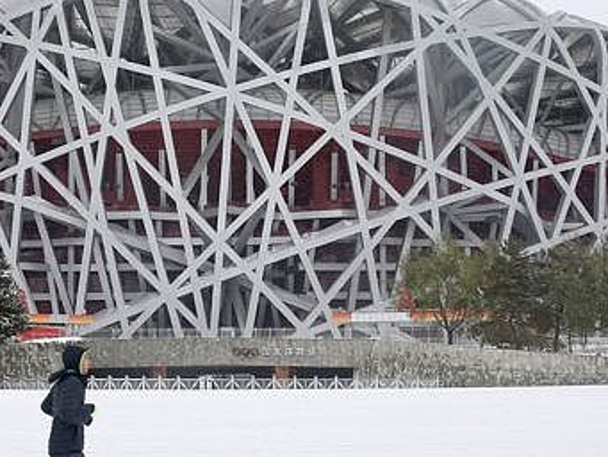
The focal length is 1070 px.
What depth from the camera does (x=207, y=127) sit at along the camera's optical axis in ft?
168

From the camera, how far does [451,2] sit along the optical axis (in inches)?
2071

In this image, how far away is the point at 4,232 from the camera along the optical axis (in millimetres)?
49758

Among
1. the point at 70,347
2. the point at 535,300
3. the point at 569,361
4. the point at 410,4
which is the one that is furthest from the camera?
the point at 410,4

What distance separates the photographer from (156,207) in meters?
52.5

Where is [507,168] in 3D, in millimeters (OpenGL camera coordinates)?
(10097, 2970, -53688)

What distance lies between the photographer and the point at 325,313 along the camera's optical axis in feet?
156

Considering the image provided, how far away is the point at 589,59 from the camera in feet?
184

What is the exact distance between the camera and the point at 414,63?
164 ft

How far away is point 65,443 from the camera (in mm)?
6286

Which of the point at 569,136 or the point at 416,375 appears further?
the point at 569,136

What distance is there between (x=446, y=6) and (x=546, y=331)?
56.3ft

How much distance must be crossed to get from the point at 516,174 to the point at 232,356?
18.5 m

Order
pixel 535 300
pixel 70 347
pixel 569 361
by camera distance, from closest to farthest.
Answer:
pixel 70 347, pixel 569 361, pixel 535 300

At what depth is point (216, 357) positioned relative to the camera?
3976 cm

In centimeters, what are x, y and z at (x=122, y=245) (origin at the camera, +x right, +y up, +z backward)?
(-825, -77, -4810)

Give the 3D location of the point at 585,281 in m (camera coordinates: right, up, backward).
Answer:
(10.60, -1.99, -40.79)

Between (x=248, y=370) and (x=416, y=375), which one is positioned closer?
(x=416, y=375)

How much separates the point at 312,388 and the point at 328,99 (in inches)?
952

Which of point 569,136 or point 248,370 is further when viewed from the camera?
point 569,136

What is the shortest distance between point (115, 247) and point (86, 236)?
1.44 m

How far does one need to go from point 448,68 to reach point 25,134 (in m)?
20.7

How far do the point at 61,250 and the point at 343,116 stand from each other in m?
16.1
